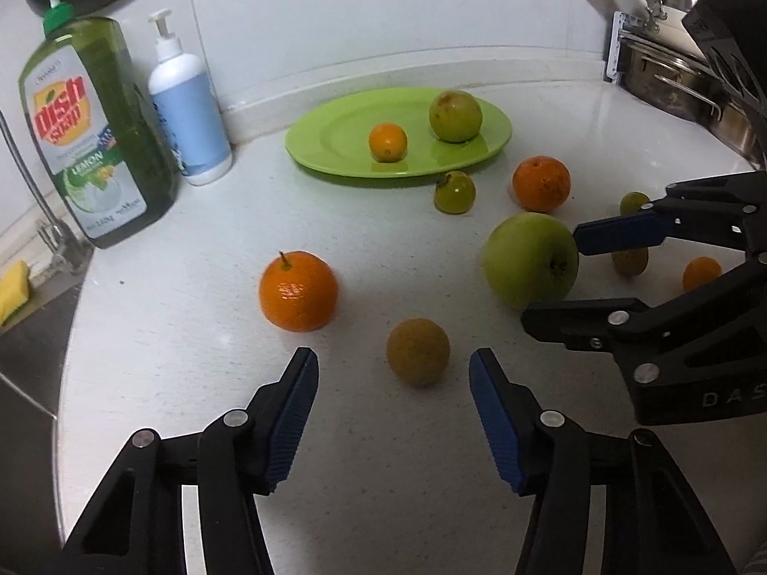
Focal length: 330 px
Q: I'd like to know the distance between the stemmed mandarin at x=298, y=291 and the small brownish fruit at x=418, y=350.
a) 2.4 in b) 1.4 in
A: a)
Q: How much jaw opening does the small brownish fruit require?
a) 1.8 in b) 1.1 in c) 4.8 in d) 2.9 in
A: b)
Q: camera to the white counter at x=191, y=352 distance pls
a) 6.4 in b) 26.2 in c) 53.0 in d) 12.9 in
A: a)
Q: Tell me the distance from the viewpoint to the stemmed mandarin.
a) 10.4 in b) 5.9 in c) 3.3 in
A: b)
